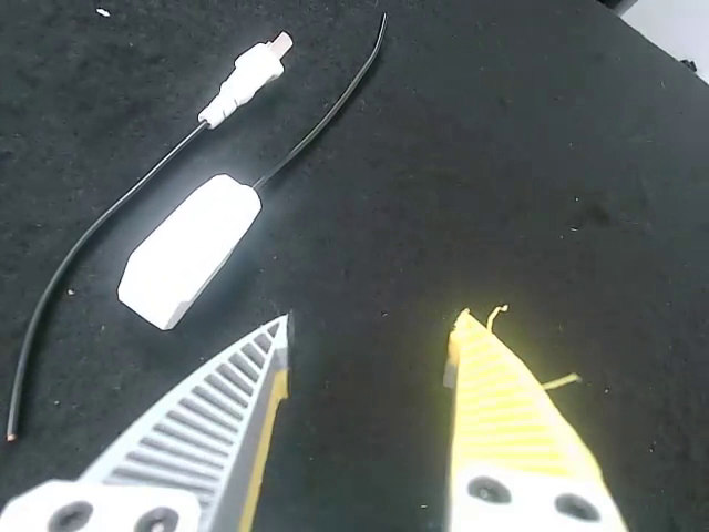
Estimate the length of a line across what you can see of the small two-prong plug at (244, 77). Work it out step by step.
Actual size ≈ 1.4 cm
Opposite edges: (234, 65), (256, 92)
Apparent size = √((256 - 234)² + (92 - 65)²) = 35 px
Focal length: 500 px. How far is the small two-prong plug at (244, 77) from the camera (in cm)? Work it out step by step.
Depth = focal length · actual size / apparent size = 500 · 1.4 / 35 = 20.0 cm
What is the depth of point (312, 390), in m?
0.181
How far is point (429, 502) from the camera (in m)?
0.181
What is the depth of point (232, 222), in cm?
16.4
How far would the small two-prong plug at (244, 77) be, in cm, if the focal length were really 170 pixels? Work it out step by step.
Depth = focal length · actual size / apparent size = 170 · 1.4 / 35 = 6.8 cm
